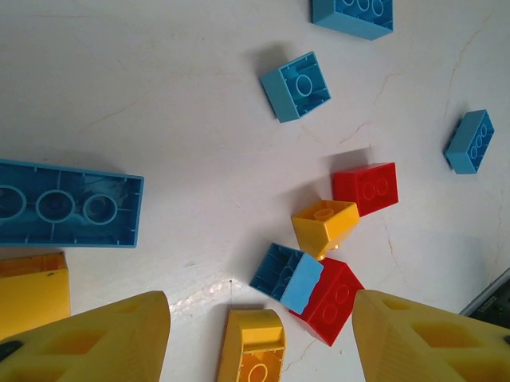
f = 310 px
(1) Would the light blue lego @ [466, 150] lead if the light blue lego @ [466, 150] and the red lego @ [328, 309] got reeled in toward the camera together?
a: no b: yes
Solution: a: no
(2) If a tape measure were stretched from the yellow lego @ [253, 345] to the light blue lego @ [466, 150], which way would it unroll in the image, left or right?
a: left b: right
Solution: b: right
(3) If you stood behind the lens, would the red lego @ [328, 309] be on your right compared to the light blue lego @ [466, 150]?
a: no b: yes
Solution: a: no
(4) If a lamp at the camera lit two equally pale objects, which would get more light, the light blue lego @ [466, 150] or the red lego @ [328, 309]?
a: the red lego b: the light blue lego
Solution: a: the red lego
(5) Would at least one of these be false in the camera view: 'the red lego @ [328, 309] is right of the gripper', 'the gripper is left of the red lego @ [328, 309]'?
a: yes b: no
Solution: b: no
